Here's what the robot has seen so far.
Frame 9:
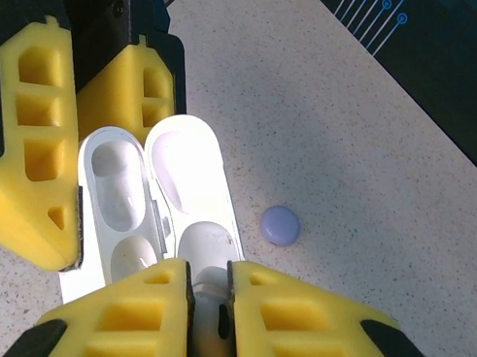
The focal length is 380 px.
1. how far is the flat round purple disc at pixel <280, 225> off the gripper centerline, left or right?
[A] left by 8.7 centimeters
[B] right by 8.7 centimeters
B
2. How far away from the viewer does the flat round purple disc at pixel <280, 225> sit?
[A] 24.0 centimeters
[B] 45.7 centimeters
B
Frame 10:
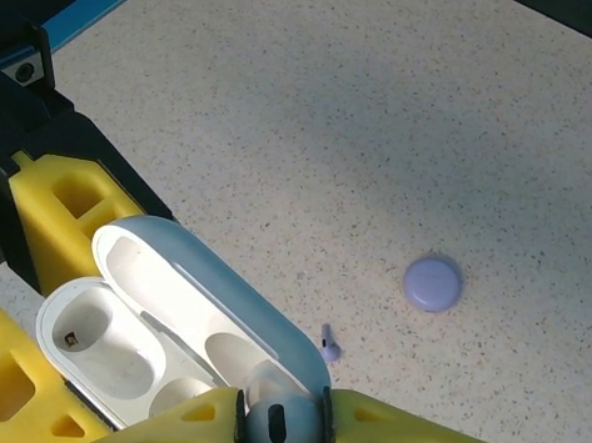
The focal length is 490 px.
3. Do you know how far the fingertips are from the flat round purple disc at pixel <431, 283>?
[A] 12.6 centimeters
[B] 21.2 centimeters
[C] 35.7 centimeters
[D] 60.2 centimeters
C
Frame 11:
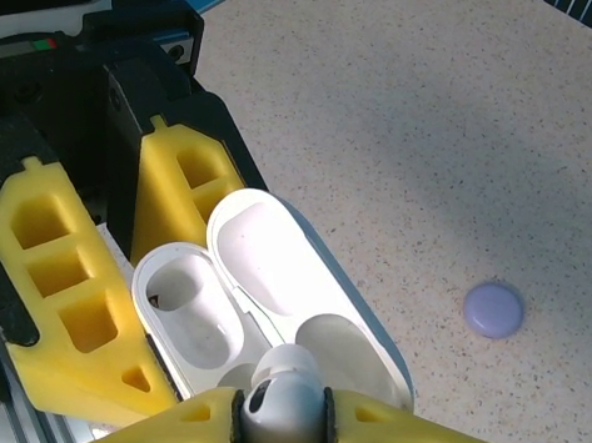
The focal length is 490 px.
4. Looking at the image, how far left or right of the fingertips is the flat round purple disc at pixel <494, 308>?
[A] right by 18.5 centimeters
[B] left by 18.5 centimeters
A
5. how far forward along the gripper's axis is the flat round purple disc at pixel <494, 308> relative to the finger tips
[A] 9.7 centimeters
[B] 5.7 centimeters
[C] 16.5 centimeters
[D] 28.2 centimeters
D
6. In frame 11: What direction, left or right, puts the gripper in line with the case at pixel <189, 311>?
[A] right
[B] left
B
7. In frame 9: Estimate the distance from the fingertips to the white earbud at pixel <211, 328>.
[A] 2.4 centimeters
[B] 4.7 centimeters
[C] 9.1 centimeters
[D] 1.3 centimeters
D
